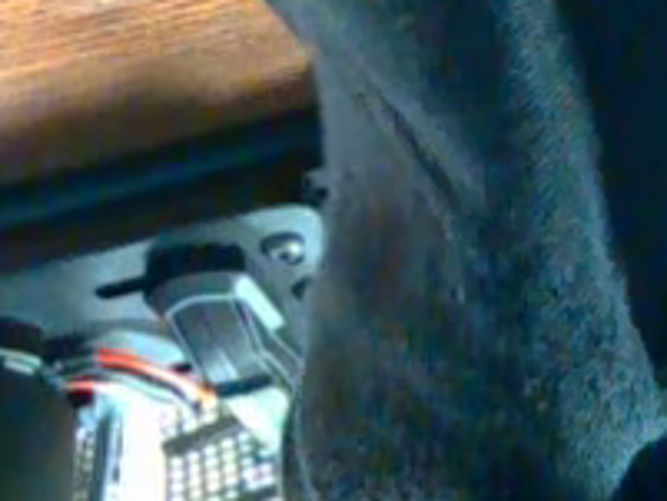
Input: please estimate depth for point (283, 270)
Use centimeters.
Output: 26.0
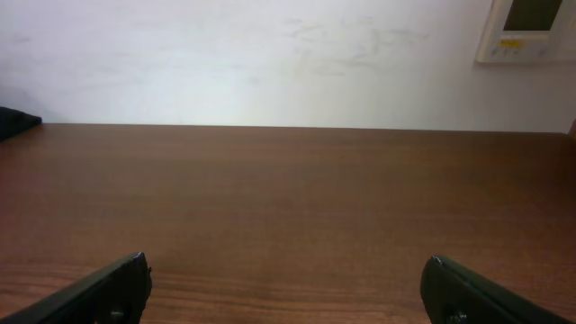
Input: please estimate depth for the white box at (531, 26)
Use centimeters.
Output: 49.7
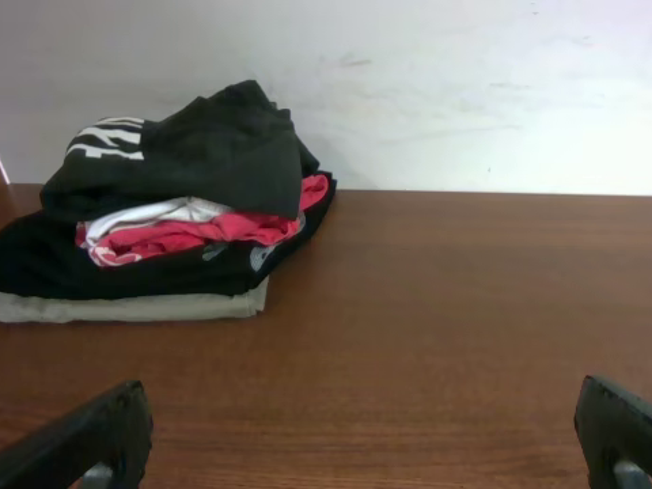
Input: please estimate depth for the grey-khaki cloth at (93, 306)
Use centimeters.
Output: 40.0
